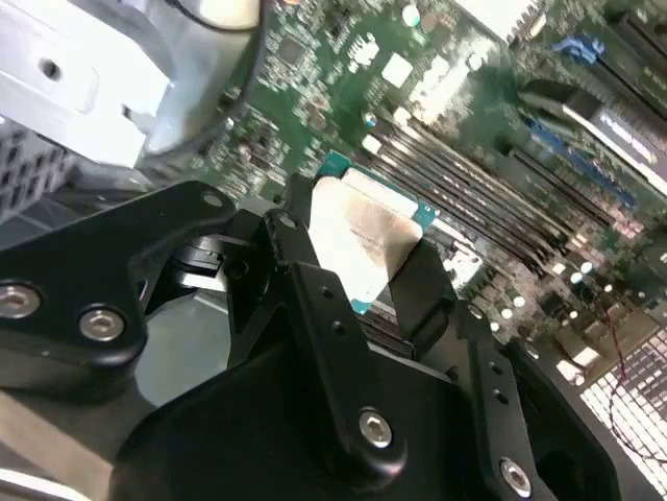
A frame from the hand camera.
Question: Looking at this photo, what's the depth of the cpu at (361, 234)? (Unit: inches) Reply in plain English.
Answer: The cpu at (361, 234) lies at roughly 5.8 in from the camera.

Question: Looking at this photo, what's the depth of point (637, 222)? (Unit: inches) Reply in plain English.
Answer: Point (637, 222) lies at roughly 10.8 in from the camera.

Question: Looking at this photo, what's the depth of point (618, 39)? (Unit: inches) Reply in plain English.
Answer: Point (618, 39) lies at roughly 8.6 in from the camera.

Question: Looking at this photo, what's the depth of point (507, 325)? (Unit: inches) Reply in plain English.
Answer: Point (507, 325) lies at roughly 12.3 in from the camera.

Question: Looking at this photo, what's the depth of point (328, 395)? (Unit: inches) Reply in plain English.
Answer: Point (328, 395) lies at roughly 2.5 in from the camera.

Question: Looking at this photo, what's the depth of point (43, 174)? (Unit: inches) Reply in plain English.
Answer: Point (43, 174) lies at roughly 8.9 in from the camera.

